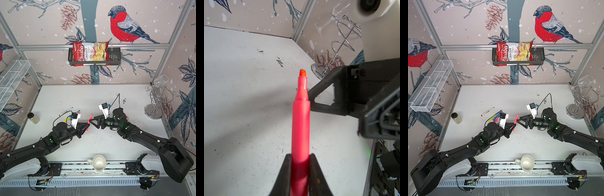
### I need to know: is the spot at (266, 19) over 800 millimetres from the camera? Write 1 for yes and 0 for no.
0

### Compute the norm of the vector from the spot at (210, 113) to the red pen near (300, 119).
237 millimetres

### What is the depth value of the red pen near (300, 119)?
87 millimetres

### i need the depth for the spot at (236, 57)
371 millimetres

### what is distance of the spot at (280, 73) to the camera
437 millimetres

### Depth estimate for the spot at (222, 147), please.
204 millimetres

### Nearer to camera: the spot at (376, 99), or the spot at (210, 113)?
the spot at (376, 99)

